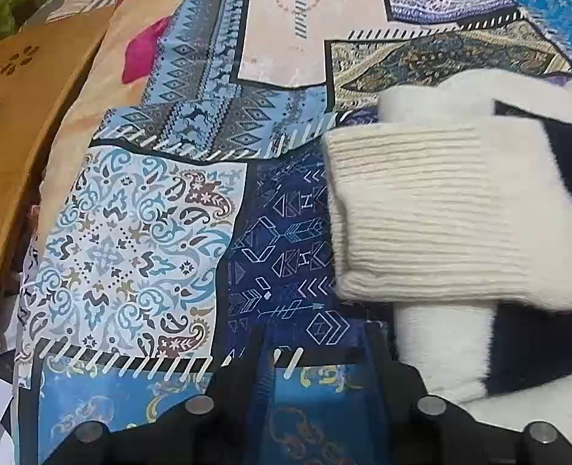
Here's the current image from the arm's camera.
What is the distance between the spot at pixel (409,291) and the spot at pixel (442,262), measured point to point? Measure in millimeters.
approx. 17 mm
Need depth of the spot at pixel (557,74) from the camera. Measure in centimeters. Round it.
approx. 24 cm
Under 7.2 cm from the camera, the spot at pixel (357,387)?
nope
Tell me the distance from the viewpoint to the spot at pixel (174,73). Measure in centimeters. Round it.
approx. 33 cm
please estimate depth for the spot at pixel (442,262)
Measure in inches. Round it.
approx. 5 in
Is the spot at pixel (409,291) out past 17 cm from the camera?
nope
